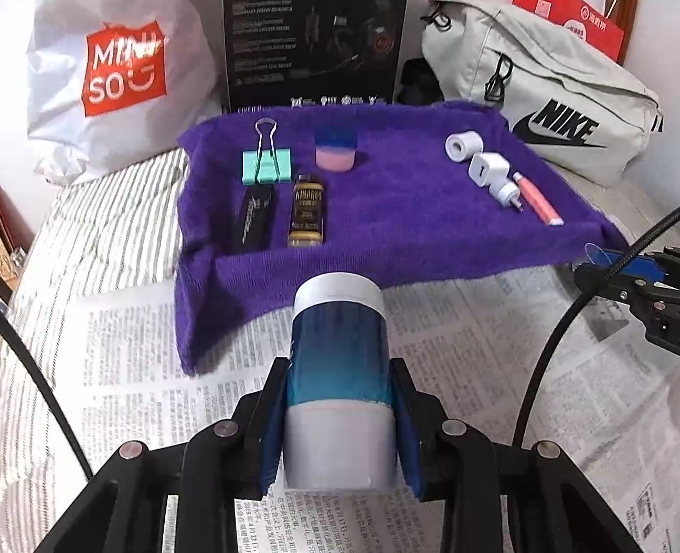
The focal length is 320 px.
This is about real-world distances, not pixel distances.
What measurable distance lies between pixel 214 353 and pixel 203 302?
37 mm

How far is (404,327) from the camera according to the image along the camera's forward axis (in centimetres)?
18.4

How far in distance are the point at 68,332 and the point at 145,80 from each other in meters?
0.222

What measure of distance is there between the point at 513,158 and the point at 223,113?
349mm

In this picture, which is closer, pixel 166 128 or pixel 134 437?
pixel 134 437

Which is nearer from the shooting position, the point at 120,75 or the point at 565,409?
the point at 565,409

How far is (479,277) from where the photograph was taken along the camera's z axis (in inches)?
8.34

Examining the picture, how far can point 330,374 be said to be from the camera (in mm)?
92

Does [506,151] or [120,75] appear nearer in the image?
[120,75]

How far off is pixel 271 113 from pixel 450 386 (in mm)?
288

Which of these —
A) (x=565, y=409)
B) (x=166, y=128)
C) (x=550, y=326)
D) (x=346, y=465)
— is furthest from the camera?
(x=166, y=128)

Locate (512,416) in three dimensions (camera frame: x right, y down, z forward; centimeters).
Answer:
(9.7, 7.7, 14.8)

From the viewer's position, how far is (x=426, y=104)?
0.425m

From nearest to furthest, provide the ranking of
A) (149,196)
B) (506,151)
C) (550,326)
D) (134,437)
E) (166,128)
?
(134,437), (550,326), (149,196), (166,128), (506,151)

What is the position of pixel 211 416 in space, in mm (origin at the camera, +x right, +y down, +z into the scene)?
(-65, 71, 143)

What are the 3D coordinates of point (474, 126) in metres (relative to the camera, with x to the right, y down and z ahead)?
(0.161, -0.180, 0.332)

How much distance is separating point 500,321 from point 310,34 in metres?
0.345

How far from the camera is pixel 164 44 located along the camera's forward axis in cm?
19.2

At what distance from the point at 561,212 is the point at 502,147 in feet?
0.369

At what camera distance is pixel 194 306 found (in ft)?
0.458

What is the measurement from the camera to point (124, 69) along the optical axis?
192mm

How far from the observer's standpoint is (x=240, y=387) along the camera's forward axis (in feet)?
0.509

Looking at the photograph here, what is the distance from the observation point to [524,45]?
0.271 metres
